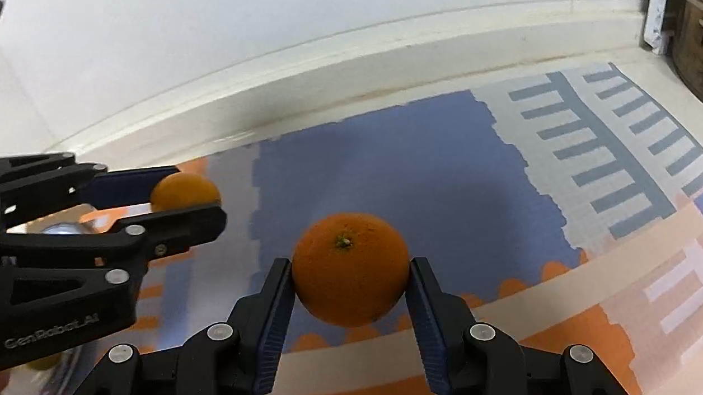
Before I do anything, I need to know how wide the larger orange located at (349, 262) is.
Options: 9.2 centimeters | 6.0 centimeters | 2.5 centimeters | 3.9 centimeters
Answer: 3.9 centimeters
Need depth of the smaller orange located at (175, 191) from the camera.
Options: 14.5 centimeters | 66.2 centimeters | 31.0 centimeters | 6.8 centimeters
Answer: 14.5 centimeters
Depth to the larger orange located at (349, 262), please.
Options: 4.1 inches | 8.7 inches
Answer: 4.1 inches
